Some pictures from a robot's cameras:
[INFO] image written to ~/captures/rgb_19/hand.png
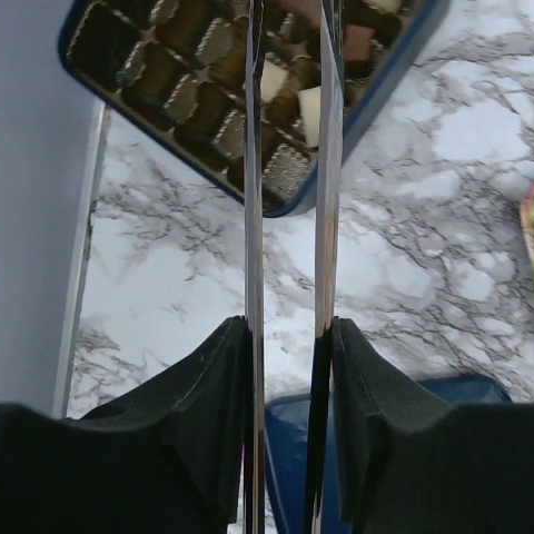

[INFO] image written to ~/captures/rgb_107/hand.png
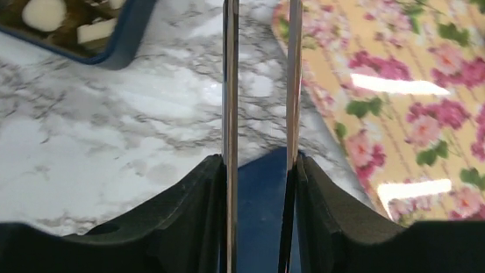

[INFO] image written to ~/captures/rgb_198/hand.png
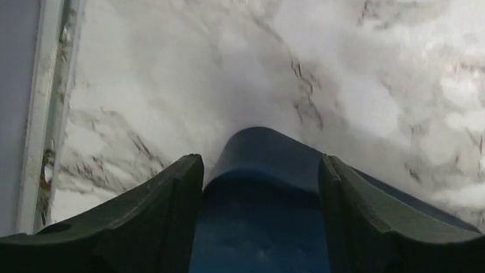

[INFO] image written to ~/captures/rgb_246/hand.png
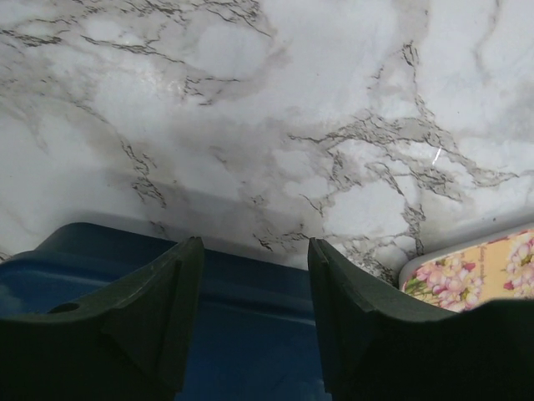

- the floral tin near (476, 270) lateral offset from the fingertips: Right 15.7 cm
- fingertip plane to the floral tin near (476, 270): 3.3 cm
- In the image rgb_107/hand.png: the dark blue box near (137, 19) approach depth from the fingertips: 17.0 cm
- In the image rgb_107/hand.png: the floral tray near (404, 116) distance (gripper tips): 23.9 cm
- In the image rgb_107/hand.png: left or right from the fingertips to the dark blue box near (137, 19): Left
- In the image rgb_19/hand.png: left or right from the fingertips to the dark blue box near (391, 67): Right
